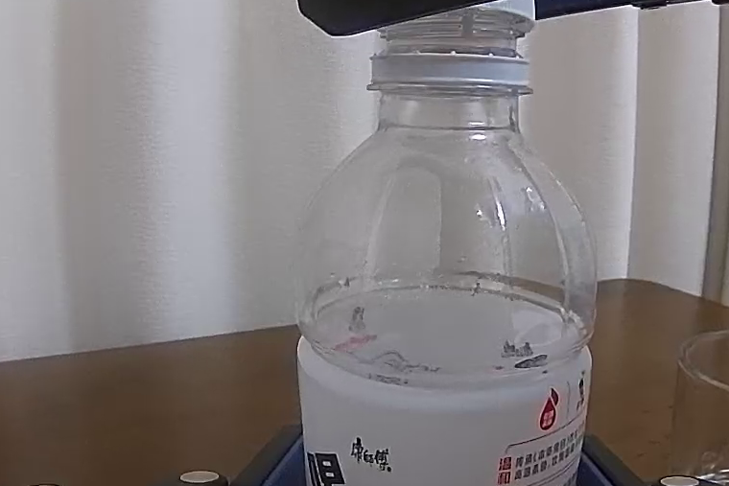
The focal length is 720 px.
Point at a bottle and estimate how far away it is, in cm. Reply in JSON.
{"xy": [446, 283], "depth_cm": 11.9}
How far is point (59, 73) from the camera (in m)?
0.43
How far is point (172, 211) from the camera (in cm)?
48.8
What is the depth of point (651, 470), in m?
0.33
